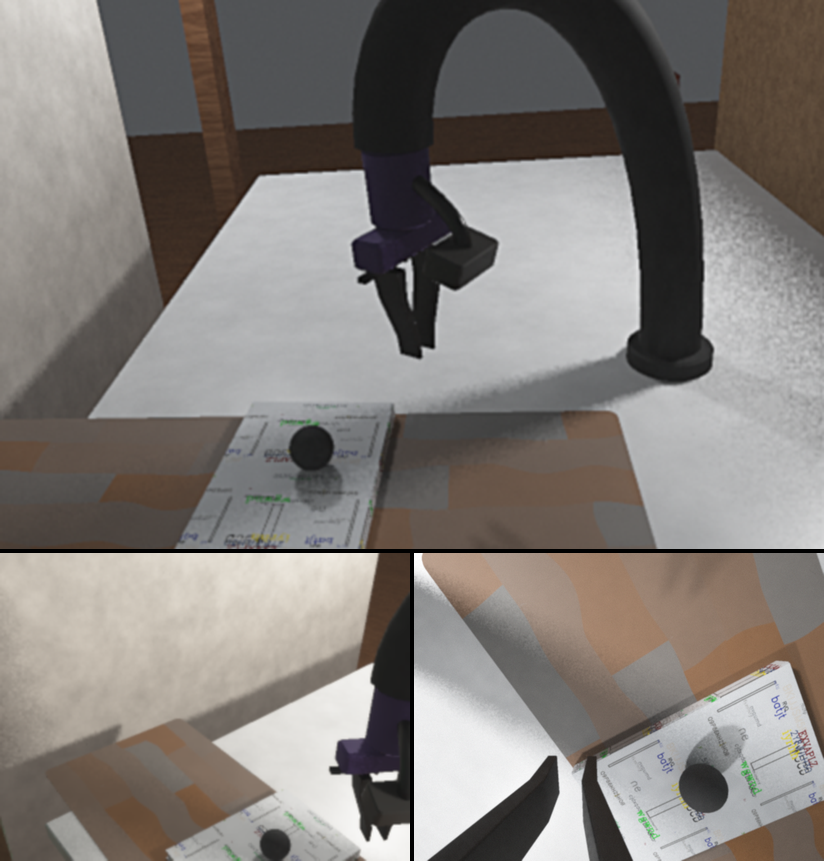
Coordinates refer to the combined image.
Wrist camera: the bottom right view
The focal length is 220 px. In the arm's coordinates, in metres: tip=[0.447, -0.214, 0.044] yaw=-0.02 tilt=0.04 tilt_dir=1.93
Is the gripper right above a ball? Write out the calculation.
Ball: pixel (703, 788)
Spot straight below the gripper: (594, 716)
Gap right in the picture ≈ 0.091 m
Gap up in the picture ≈ -0.039 m
Picture right, in the arm's axes = (cos(yaw), sin(yaw)) = (cos(-0.02), sin(-0.02)) = (1.000, -0.020)
Picture up, in the arm's axes = (-sin(yaw), cos(yaw)) = (0.020, 1.000)
Move = gap right × picture right + gap up × picture up = 0.091 × (1.000, -0.020) + (-0.039) × (0.020, 1.000) = (0.090, -0.041) m
Goal = tip + move = (0.447, -0.214) + (0.090, -0.041) = (0.537, -0.255) m
Distance to move = √(0.090² + (-0.041)²) = 0.099 m
Lined up (within 0.02 m)? 0.099 ≥ 0.02, so no
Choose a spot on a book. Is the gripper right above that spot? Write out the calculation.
Book: pixel (727, 738)
Spot straight below the gripper: (594, 716)
Gap right in the picture ≈ 0.122 m
Gap up in the picture ≈ -0.013 m
Picture right, in the arm's axes = (cos(yaw), sin(yaw)) = (cos(-0.02), sin(-0.02)) = (1.000, -0.020)
Picture up, in the arm's axes = (-sin(yaw), cos(yaw)) = (0.020, 1.000)
Move = gap right × picture right + gap up × picture up = 0.122 × (1.000, -0.020) + (-0.013) × (0.020, 1.000) = (0.122, -0.015) m
Goal = tip + move = (0.447, -0.214) + (0.122, -0.015) = (0.569, -0.229) m
Distance to move = √(0.122² + (-0.015)²) = 0.123 m
Lined up (within 0.02 m)? 0.123 ≥ 0.02, so no
